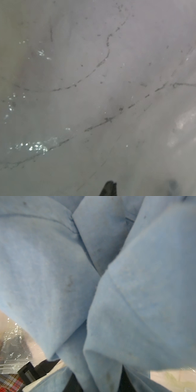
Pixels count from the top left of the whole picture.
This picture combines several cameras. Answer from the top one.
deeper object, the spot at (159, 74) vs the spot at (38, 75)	the spot at (38, 75)
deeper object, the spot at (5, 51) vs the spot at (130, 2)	the spot at (5, 51)
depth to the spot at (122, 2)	12.7 centimetres
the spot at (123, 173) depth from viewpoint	13.1 centimetres
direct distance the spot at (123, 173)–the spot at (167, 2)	10.6 centimetres
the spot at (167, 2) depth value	11.9 centimetres
